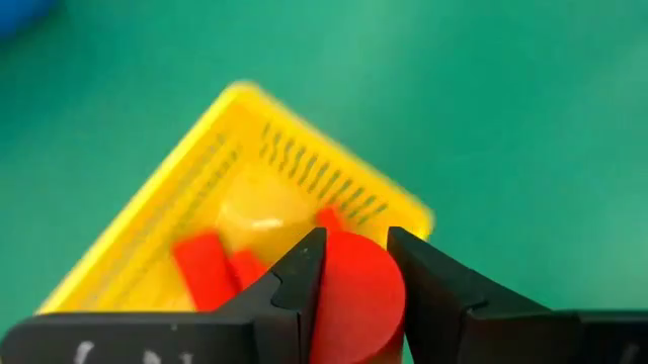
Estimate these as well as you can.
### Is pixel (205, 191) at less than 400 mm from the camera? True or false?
true

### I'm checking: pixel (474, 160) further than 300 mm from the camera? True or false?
false

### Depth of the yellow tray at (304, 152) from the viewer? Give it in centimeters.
16.2 cm

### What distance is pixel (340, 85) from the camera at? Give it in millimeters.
223 mm

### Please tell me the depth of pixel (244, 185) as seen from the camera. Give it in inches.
7.6 in

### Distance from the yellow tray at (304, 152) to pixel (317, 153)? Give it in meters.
0.008 m

